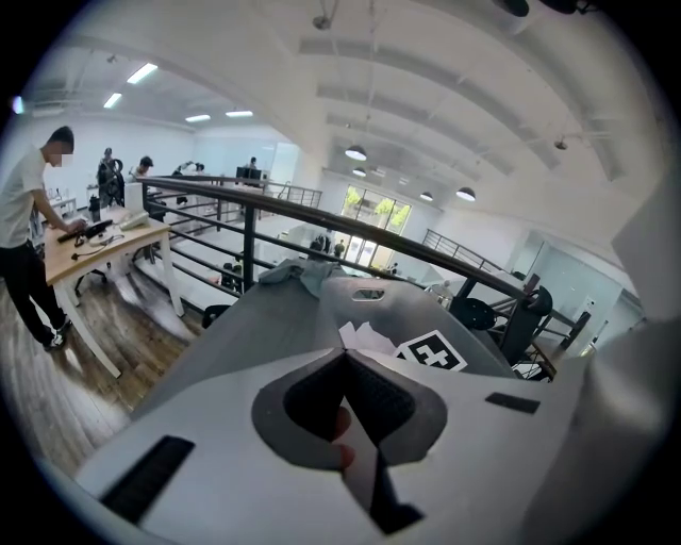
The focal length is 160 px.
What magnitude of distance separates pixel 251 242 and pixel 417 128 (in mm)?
4932

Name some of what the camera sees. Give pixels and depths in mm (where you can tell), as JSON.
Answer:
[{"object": "basket", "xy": [366, 304]}, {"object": "black railing", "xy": [318, 219], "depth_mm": 805}, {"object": "desk", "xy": [66, 259]}]

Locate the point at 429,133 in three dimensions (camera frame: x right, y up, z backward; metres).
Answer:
(2.303, 3.638, -3.185)

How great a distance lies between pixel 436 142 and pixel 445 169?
1336mm

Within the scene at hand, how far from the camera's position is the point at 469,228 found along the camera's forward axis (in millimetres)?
4658

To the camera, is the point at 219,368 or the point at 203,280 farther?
the point at 203,280

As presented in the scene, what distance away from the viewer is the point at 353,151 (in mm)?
3213

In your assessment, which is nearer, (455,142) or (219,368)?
(219,368)

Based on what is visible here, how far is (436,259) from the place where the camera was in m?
0.834

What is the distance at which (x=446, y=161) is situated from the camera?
155.86 inches

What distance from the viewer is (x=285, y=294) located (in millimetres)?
558

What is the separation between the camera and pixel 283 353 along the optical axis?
35.9 centimetres

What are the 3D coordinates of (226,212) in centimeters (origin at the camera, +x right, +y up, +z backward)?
(-215.6, 107.1, -249.7)

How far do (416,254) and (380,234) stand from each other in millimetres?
236

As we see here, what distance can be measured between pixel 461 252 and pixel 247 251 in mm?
6152

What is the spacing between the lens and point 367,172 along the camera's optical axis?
18.953ft

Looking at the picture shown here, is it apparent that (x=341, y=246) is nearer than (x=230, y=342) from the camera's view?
No

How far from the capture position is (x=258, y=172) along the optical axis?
3.363 metres
